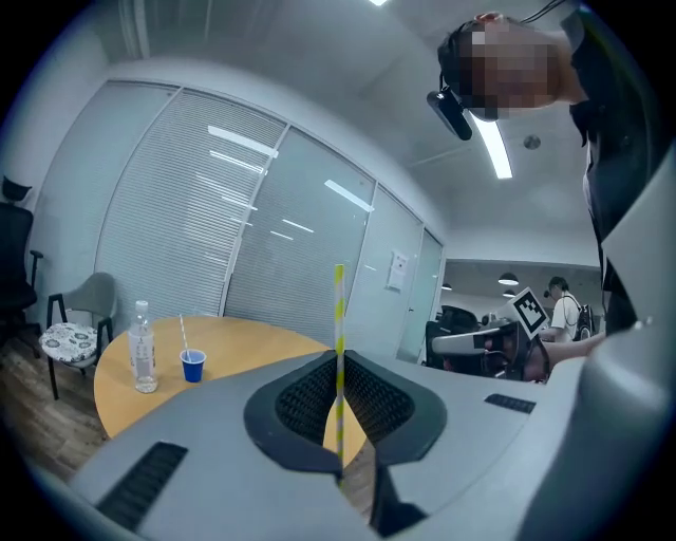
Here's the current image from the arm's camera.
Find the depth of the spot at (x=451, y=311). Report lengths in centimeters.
93.6 cm

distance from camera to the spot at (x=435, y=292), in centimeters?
265.1 cm

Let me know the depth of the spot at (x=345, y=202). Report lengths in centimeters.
148.0 cm

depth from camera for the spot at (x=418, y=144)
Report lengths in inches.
68.8 in

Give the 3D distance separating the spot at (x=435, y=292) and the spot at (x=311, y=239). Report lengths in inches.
98.7 in

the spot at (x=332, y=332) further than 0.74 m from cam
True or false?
True

